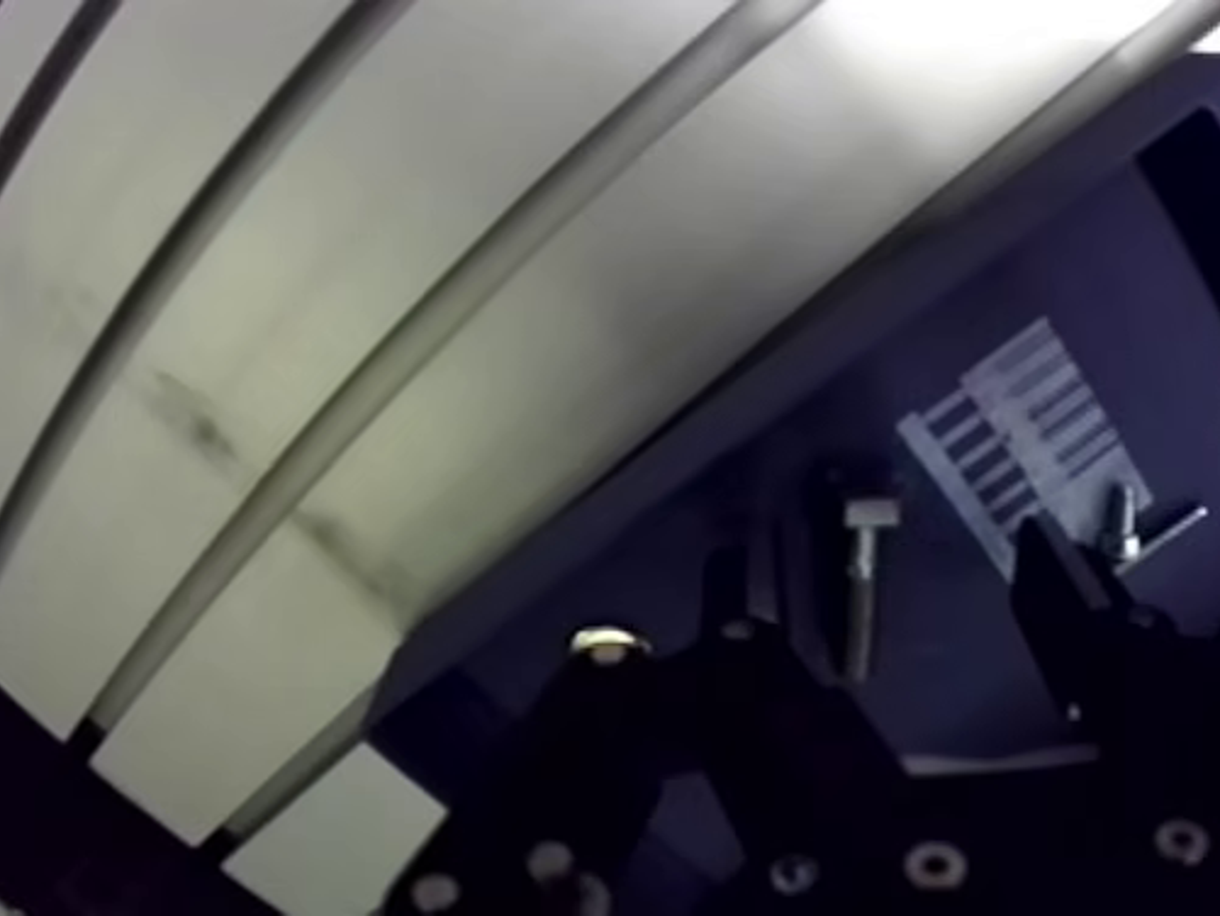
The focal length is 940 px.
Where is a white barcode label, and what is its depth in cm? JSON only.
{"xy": [1016, 444], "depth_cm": 17.8}
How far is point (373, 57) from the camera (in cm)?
14.9
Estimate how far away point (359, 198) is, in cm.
15.9
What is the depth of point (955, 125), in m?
0.160
